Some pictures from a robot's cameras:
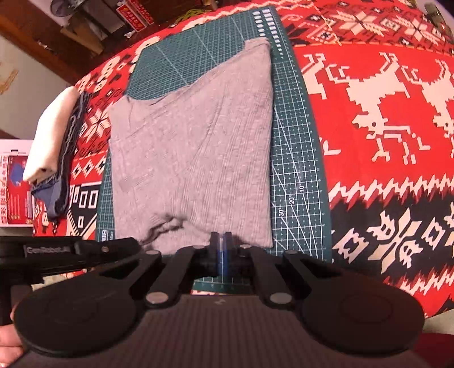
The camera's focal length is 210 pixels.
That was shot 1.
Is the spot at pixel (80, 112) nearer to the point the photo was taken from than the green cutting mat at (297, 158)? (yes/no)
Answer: No
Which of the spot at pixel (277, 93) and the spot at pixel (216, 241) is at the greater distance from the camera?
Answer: The spot at pixel (277, 93)
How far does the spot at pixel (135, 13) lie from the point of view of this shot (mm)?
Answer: Around 1390 mm
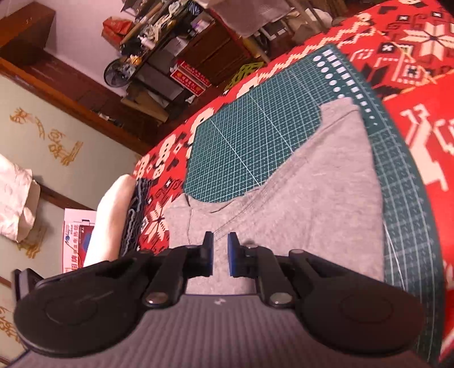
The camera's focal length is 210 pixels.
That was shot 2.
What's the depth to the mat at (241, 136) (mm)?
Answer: Around 288 mm
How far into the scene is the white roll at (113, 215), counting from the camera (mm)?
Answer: Around 375 mm
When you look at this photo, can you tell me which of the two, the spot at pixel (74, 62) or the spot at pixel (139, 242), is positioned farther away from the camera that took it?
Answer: The spot at pixel (74, 62)
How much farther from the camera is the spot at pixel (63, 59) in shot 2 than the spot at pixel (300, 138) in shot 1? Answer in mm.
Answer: 1667 mm
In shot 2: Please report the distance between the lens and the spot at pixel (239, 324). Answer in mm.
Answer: Around 45 mm
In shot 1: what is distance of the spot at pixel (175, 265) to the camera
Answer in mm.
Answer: Around 74 mm
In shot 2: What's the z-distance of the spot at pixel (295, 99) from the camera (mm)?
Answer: Around 237 mm
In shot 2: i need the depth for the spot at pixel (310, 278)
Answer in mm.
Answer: Around 61 mm
